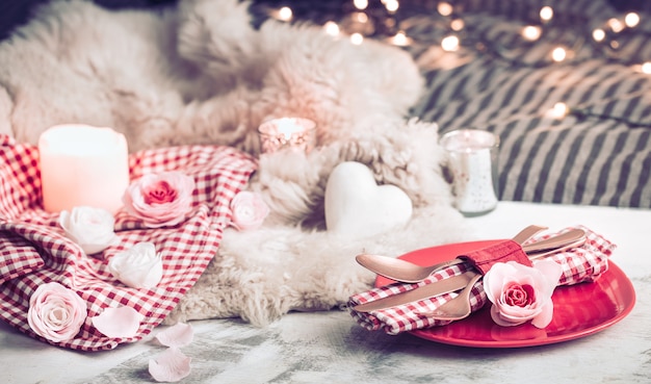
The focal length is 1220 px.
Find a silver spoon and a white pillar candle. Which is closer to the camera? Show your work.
Silver spoon: pixel (424, 272), depth ≈ 96.0 cm
White pillar candle: pixel (83, 168), depth ≈ 114.5 cm
Depths: 96.0 < 114.5
Answer: silver spoon
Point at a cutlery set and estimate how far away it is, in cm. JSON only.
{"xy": [452, 282], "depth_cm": 94.2}
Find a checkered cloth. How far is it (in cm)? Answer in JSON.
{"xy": [417, 311], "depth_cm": 91.9}
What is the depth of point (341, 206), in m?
1.12
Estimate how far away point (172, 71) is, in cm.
143.8
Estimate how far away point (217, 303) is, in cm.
102.0
